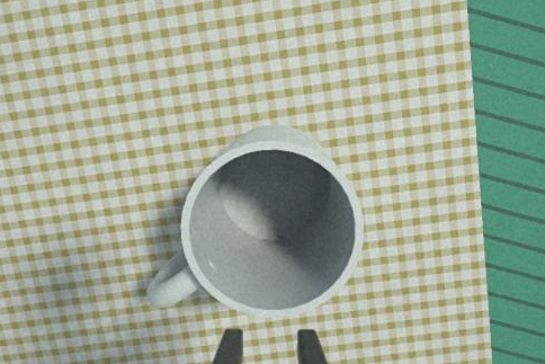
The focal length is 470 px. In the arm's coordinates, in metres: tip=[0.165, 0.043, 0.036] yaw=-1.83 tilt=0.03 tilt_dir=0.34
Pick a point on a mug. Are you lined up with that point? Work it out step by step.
Mug: at (266, 228)
Going straight down, the gripper lands at: (275, 214)
Offset right in the image ≈ -0.004 m
Offset up in the image ≈ -0.007 m
Image right, in the arm's axes = (cos(yaw), sin(yaw)) = (cos(-1.83), sin(-1.83)) = (-0.256, -0.967)
Image up, in the arm's axes = (-sin(yaw), cos(yaw)) = (0.967, -0.256)
Move = offset right * image right + offset up * image up = -0.004 * (-0.256, -0.967) + (-0.007) * (0.967, -0.256) = (-0.006, 0.006) m
New position = tip + move = (0.165, 0.043) + (-0.006, 0.006) = (0.159, 0.049) m
Distance to move = sqrt((-0.006)^2 + 0.006^2) = 0.008 m
Lined up (within 0.02 m)? 0.008 < 0.02, so yes
